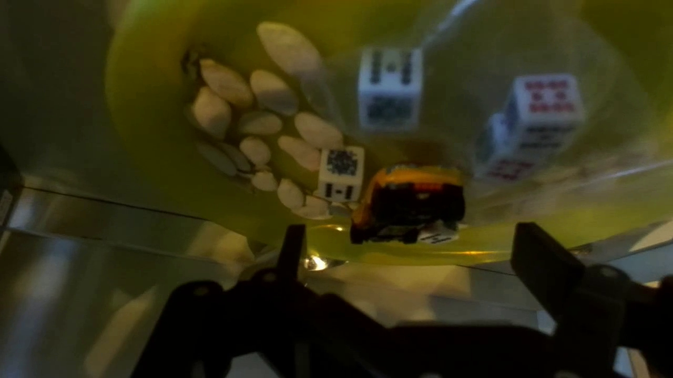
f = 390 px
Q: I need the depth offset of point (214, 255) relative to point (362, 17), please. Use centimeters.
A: 14.0cm.
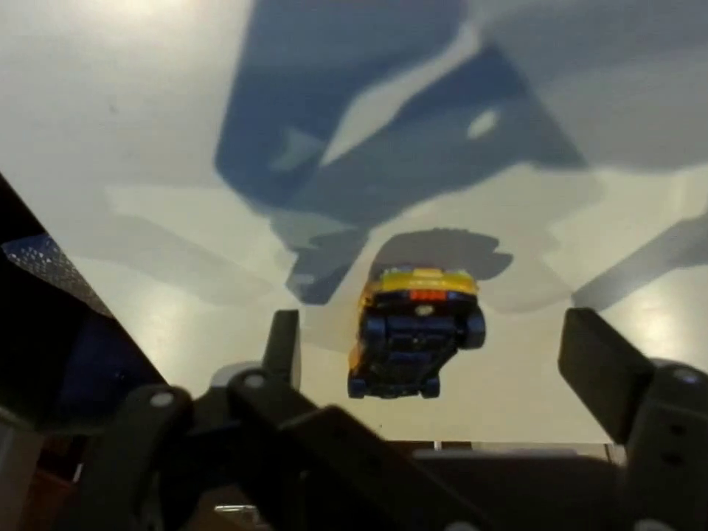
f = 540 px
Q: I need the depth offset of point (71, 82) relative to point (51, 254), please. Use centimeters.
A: -116.5cm.
